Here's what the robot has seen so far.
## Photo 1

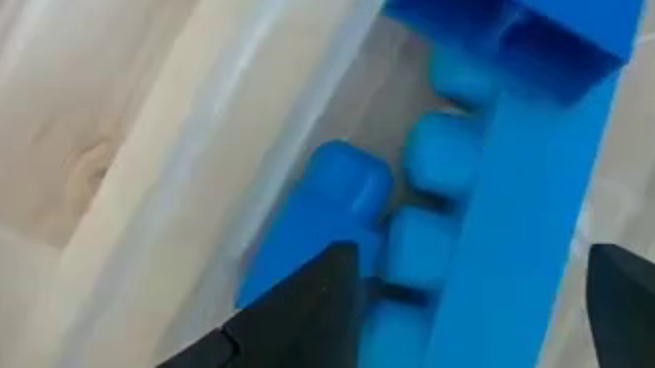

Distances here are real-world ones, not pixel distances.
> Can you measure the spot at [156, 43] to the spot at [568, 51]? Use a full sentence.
The Euclidean distance from the spot at [156, 43] to the spot at [568, 51] measures 5.2 inches.
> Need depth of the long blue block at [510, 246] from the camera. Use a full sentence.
The picture puts the long blue block at [510, 246] at a depth of 7.7 inches.
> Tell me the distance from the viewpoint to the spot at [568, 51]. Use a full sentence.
The distance from the camera to the spot at [568, 51] is 7.1 inches.
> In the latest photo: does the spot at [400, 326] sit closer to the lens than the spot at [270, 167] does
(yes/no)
yes
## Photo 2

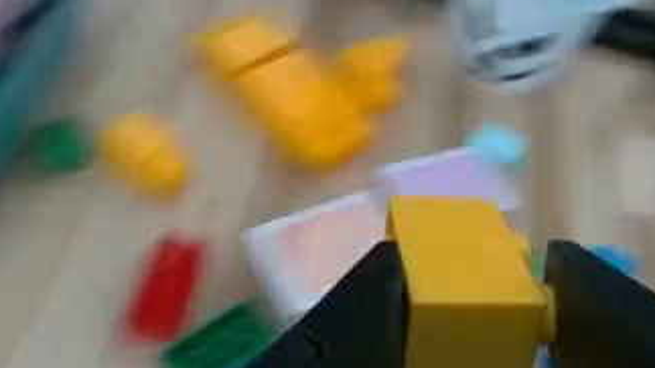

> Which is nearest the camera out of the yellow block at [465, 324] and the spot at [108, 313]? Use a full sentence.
Of the yellow block at [465, 324] and the spot at [108, 313], the camera is closer to the yellow block at [465, 324].
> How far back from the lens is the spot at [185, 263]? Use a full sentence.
In camera coordinates, the spot at [185, 263] has a depth of 16.8 inches.
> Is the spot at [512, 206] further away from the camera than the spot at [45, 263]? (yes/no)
yes
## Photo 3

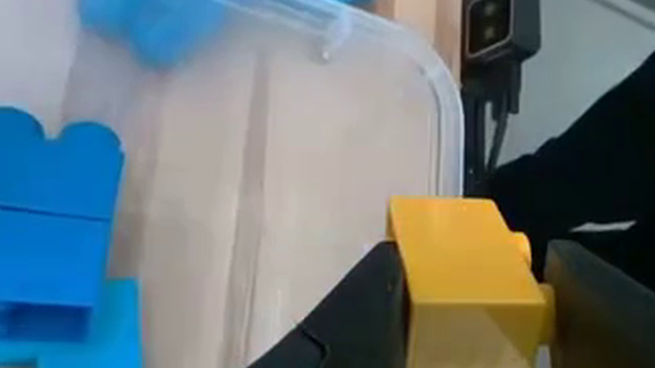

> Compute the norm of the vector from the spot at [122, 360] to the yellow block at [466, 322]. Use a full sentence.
The spot at [122, 360] and the yellow block at [466, 322] sit about 8.8 inches from each other.
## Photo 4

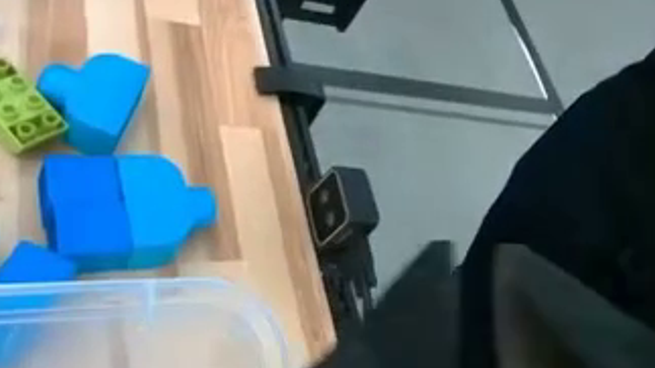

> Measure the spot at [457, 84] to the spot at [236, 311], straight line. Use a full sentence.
From the spot at [457, 84] to the spot at [236, 311] it is 72.4 inches.
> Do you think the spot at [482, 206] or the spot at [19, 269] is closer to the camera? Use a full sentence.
Measured from the camera, the closer of the spot at [482, 206] and the spot at [19, 269] is the spot at [19, 269].
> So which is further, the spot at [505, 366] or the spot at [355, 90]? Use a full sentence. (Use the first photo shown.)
Between the spot at [505, 366] and the spot at [355, 90], the greater distance from the camera belongs to the spot at [355, 90].
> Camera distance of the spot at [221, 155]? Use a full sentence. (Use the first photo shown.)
The range from the camera to the spot at [221, 155] is 9.0 inches.
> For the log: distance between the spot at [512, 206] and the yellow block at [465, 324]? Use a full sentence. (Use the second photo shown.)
Taking depth into account, the spot at [512, 206] and the yellow block at [465, 324] are 17.1 inches apart.
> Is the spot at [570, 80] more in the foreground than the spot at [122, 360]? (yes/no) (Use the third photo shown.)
no
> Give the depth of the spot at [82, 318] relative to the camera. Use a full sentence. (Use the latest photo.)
The depth of the spot at [82, 318] is 9.8 inches.
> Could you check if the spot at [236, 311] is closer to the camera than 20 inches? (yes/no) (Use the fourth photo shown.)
yes
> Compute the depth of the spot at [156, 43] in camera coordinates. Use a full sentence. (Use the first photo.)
The spot at [156, 43] is at a depth of 8.7 inches.
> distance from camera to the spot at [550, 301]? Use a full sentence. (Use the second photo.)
The distance between the lens and the spot at [550, 301] is 3.6 inches.
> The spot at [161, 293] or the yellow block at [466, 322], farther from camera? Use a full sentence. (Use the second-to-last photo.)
Of the spot at [161, 293] and the yellow block at [466, 322], the one with the larger depth is the spot at [161, 293].
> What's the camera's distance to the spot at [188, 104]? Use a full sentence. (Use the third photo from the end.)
The spot at [188, 104] sits 20.8 inches from the camera.
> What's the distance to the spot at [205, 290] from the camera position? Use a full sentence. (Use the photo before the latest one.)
The spot at [205, 290] is at a depth of 13.5 inches.
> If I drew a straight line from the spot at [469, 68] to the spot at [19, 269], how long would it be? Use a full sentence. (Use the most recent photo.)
The distance from the spot at [469, 68] to the spot at [19, 269] is 74.1 inches.
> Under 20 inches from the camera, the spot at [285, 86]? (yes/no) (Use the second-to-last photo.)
yes
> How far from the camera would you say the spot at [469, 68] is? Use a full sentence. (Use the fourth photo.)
Measured from the camera, the spot at [469, 68] is 82.3 inches away.
